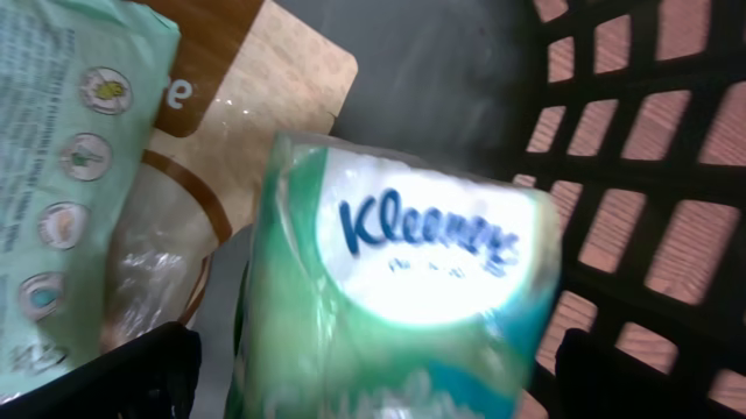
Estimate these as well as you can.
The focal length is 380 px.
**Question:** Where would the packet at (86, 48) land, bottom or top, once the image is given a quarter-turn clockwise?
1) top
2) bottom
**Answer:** 1)

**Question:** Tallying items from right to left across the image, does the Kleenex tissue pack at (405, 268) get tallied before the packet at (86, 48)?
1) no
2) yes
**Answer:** 2)

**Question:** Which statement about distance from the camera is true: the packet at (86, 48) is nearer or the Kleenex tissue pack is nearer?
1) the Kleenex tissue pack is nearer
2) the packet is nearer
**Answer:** 1)

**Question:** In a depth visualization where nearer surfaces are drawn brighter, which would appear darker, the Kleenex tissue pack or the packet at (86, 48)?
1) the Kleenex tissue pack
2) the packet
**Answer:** 2)

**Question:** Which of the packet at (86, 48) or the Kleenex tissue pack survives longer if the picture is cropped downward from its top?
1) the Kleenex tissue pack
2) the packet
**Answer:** 1)

